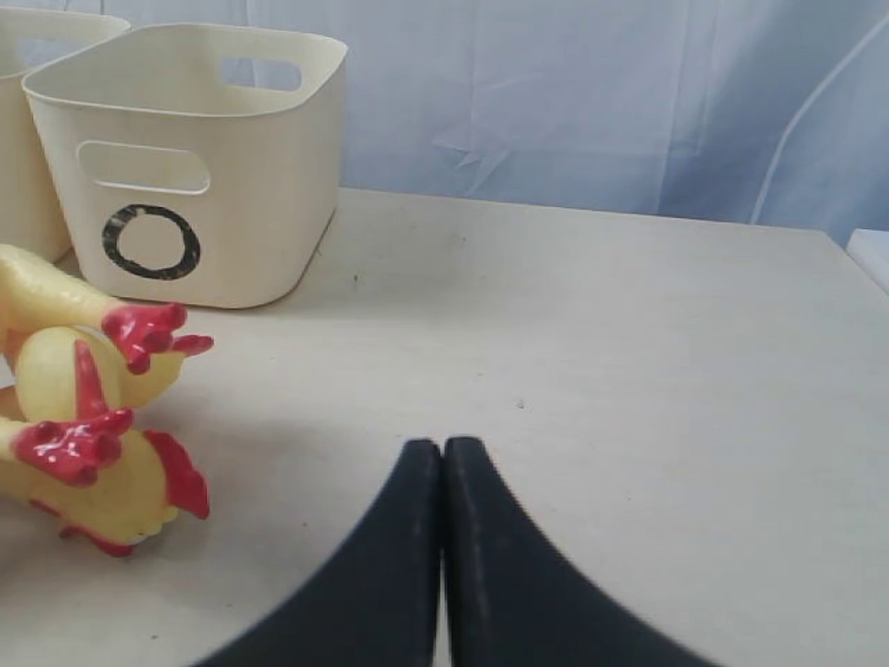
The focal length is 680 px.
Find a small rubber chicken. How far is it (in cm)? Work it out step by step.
Position in the image: (113, 480)
Opposite edges: (106, 295), (106, 550)
Size in the image = 550 - 295 = 255 px
True size ≈ 11.6 cm
Distance = focal length * true size / size in the image = 680 * 11.6 / 255 = 30.9 cm
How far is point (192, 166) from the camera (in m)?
0.440
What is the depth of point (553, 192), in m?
0.801
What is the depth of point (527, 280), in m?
0.559
